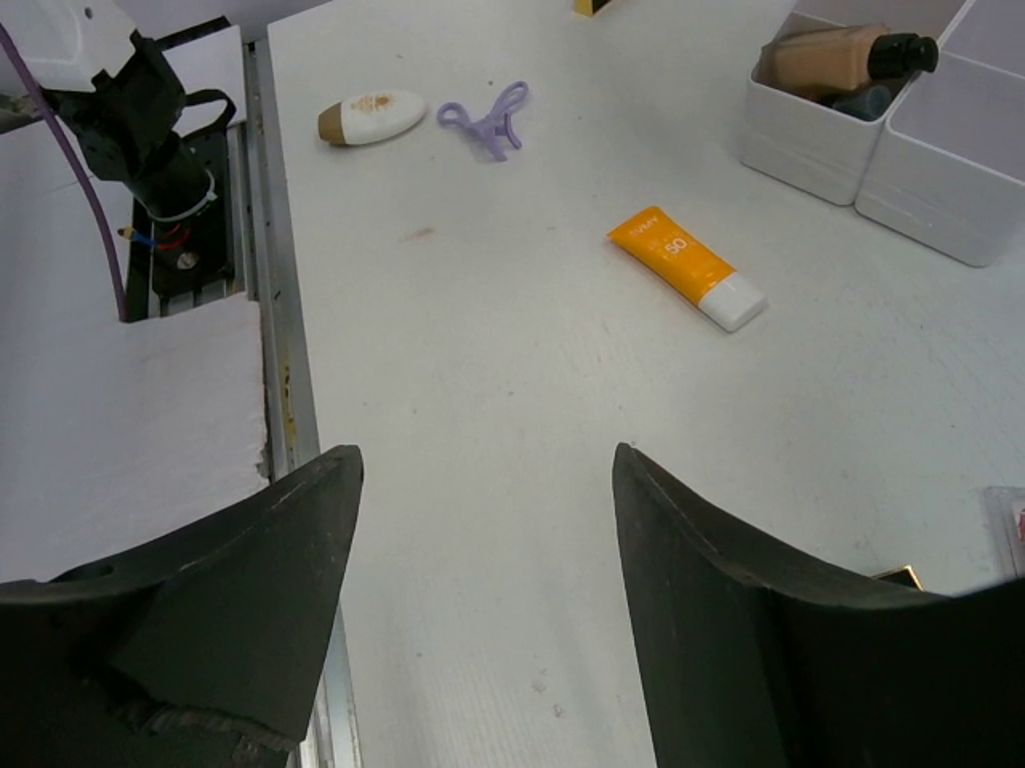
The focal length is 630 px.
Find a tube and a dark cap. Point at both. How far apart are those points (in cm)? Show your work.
Tube: at (652, 239), depth ~ 43.4 cm
Dark cap: at (899, 55), depth ~ 35.7 cm
Offset in the image plane ~ 15.3 cm
Depth offset = 43.4 - 35.7 = 7.7 cm
Distance = sqrt(offset in the image plane**2 + depth offset**2) = sqrt(15.3**2 + 7.7**2) = 17.1 cm
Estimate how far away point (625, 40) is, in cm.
57.6
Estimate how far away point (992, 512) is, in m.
0.324
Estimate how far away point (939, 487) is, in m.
0.335
